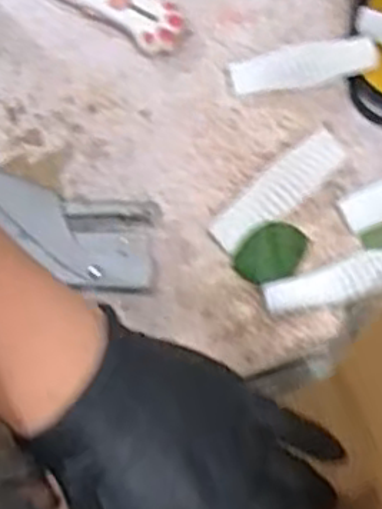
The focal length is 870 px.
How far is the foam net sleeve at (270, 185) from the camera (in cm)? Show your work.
Endpoints: (216, 242), (339, 141)
Actual size ~ 9.2 cm
Apparent size = sqrt((339 - 216)**2 + (242 - 141)**2) = 159 px
Depth = focal length * actual size / apparent size = 870 * 9.2 / 159 = 50.3 cm
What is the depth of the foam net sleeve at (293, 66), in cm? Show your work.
Endpoints: (229, 80), (378, 51)
Actual size ~ 9.3 cm
Apparent size = sqrt((378 - 229)**2 + (80 - 51)**2) = 152 px
Depth = focal length * actual size / apparent size = 870 * 9.3 / 152 = 53.2 cm
